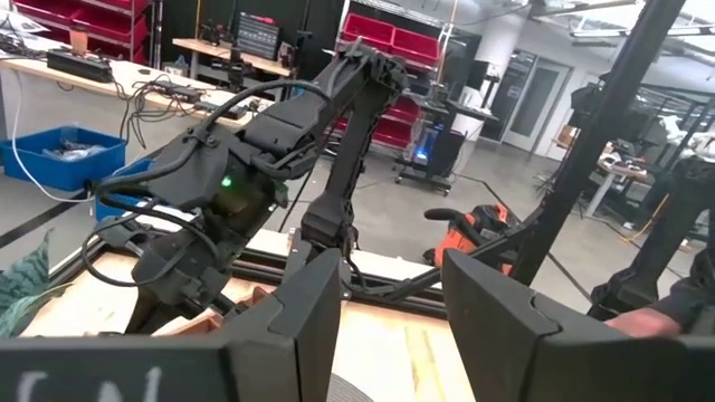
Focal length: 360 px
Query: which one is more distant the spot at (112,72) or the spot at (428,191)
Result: the spot at (428,191)
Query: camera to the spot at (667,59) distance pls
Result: approx. 4.29 metres
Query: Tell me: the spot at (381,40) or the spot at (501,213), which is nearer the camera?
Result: the spot at (501,213)
